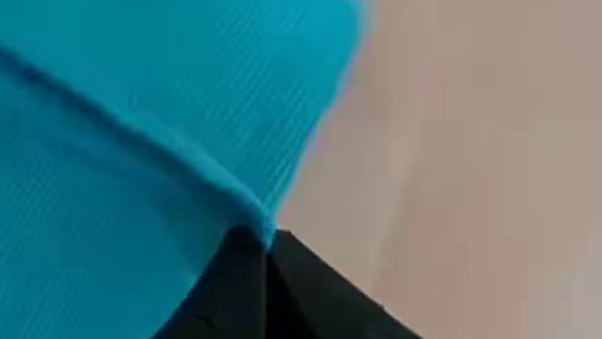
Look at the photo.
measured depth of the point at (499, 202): 22.0 centimeters.
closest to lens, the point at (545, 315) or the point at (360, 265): The point at (360, 265).
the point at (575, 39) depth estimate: 22.6 centimeters.
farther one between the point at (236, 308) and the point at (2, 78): The point at (2, 78).
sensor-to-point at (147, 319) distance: 14.5 centimeters.
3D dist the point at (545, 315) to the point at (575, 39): 9.8 centimeters.
